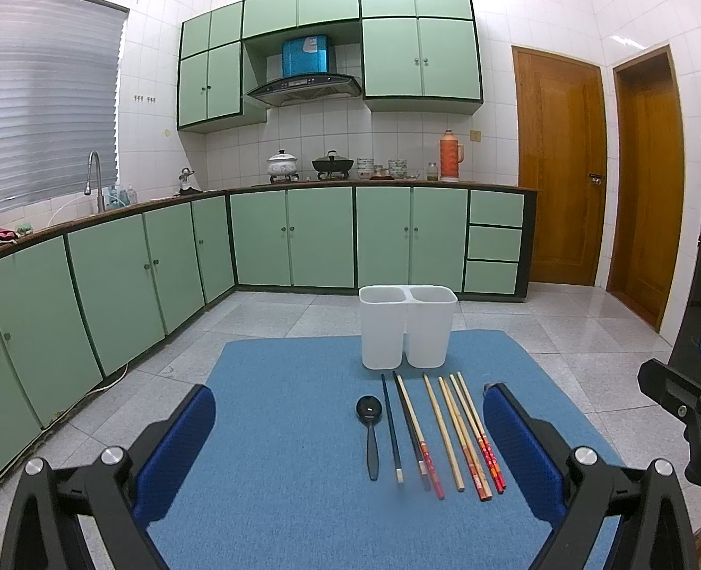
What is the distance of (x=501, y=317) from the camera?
6.062ft

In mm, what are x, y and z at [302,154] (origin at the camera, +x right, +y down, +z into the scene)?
(-395, -1077, 2520)

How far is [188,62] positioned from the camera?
1.963m

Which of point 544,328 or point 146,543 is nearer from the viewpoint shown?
point 146,543

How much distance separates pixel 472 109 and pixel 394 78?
24.30 inches

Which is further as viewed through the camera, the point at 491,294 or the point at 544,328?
the point at 491,294

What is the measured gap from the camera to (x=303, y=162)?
2.538 meters

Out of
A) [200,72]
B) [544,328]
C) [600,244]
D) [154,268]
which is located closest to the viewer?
[154,268]

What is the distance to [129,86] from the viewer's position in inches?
61.74

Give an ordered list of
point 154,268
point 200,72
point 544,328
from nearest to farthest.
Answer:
point 154,268 → point 544,328 → point 200,72

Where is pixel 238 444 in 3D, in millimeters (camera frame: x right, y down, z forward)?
(-141, 197, 355)

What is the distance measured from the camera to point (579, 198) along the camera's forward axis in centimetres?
219.0

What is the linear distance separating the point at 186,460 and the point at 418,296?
0.480 metres

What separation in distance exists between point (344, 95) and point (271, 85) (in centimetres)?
62.1

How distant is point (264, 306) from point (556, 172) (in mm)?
2498

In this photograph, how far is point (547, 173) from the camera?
7.193 feet

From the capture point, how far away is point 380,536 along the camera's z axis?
0.237 meters

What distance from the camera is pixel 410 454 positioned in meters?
0.340

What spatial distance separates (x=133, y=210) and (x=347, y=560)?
1.639 m

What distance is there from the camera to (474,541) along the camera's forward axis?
8.54 inches

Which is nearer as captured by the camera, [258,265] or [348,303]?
[348,303]

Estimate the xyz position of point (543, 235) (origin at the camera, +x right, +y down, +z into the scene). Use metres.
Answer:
(1.608, -0.426, 2.360)

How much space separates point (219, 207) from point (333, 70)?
137.5 cm
